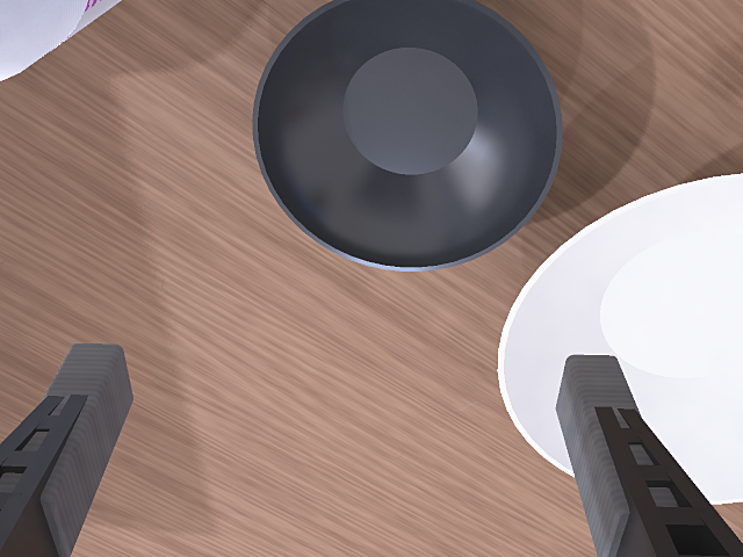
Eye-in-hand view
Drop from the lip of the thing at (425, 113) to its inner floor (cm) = 2.3
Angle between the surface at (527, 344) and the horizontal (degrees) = 42
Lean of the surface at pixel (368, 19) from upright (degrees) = 49
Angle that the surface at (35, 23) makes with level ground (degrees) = 62
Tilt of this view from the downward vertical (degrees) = 36
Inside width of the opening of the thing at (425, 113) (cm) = 9.1
